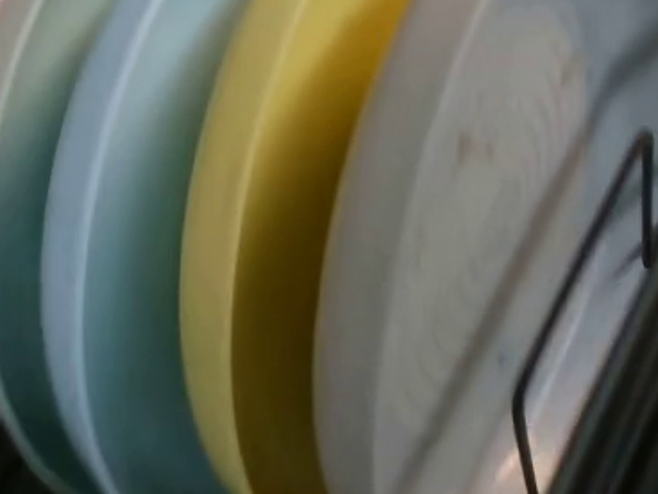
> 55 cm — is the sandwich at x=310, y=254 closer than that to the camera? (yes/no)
I can't tell, because I don't see any sandwich.
> How far back from the lens is pixel x=61, y=267?
23.2 cm
> Give the depth of the light blue plate at x=126, y=283 relative to the camera.
23.8 cm
> Depth reading at pixel x=52, y=122?
24.2 cm
